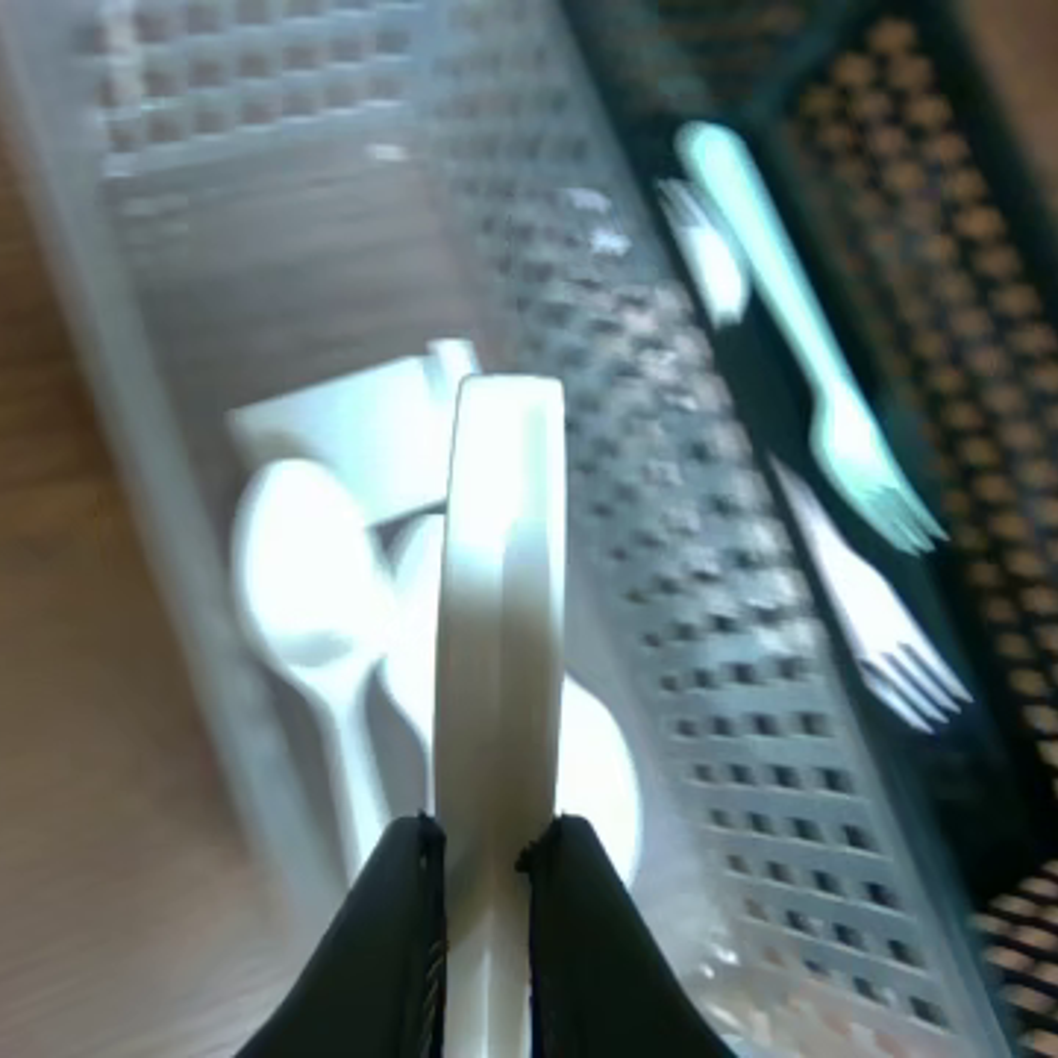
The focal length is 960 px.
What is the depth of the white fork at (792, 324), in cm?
31.5
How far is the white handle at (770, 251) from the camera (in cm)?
31.8
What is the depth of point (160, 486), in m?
0.269
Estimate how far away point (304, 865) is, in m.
0.259
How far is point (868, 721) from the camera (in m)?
0.204
